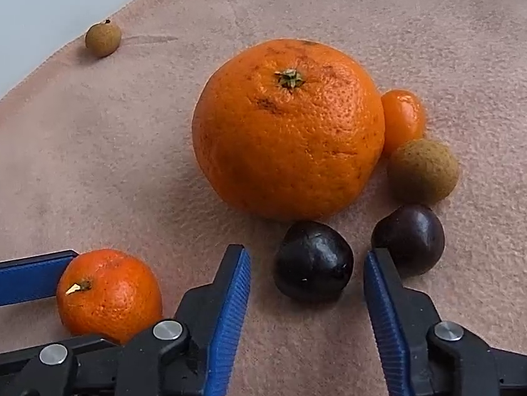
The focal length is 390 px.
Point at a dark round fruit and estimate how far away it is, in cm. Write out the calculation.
Position in the image: (312, 266)
Endpoints: (279, 246), (348, 281)
Size in the image = √((348 - 279)² + (281 - 246)²) = 77 px
Real size ≈ 2.5 cm
Distance from the camera = focal length · real size / size in the image = 390 · 2.5 / 77 = 12.7 cm
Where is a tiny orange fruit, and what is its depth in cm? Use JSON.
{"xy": [107, 291], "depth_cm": 11.3}
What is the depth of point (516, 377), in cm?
6.4
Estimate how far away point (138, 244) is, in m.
0.15
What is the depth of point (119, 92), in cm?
22.7
